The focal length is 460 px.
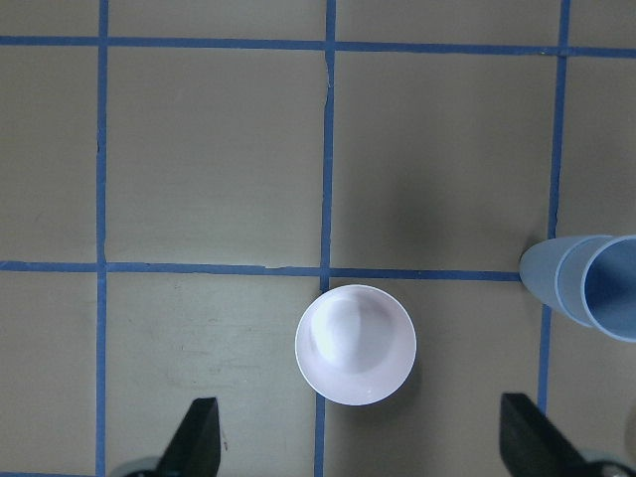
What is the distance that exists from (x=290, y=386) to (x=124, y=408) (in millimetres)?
180

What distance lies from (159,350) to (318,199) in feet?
0.77

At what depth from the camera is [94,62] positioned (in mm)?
477

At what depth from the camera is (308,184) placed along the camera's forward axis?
481 mm

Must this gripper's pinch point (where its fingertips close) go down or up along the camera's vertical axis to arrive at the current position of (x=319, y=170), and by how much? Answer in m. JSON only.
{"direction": "up", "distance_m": 0.130}

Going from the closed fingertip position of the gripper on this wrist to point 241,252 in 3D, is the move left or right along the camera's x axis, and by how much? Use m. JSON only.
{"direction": "left", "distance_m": 0.095}

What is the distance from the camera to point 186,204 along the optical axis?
1.586ft

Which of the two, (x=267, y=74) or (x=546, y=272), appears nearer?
(x=546, y=272)

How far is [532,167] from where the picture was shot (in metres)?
0.48

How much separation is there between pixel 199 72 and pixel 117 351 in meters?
0.31

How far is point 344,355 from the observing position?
0.48 metres

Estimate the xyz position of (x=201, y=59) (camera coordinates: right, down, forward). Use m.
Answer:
(-0.123, -0.187, 0.476)

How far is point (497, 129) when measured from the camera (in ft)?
1.56

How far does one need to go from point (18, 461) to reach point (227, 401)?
0.24 m

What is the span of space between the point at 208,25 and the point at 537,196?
0.38m

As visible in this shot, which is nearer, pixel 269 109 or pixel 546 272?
pixel 546 272

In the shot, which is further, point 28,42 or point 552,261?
point 28,42

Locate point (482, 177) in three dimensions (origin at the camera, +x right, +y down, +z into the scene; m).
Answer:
(0.168, -0.066, 0.479)

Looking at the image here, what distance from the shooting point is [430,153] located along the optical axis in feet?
1.57

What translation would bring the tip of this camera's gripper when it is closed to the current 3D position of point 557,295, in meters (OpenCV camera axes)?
(0.187, -0.011, 0.227)

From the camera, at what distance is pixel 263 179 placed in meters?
0.48

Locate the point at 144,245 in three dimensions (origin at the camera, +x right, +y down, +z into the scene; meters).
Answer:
(-0.186, 0.006, 0.486)

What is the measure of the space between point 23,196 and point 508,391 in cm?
55.3

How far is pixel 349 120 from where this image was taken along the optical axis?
47.7cm

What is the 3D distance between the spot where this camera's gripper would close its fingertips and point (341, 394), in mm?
310
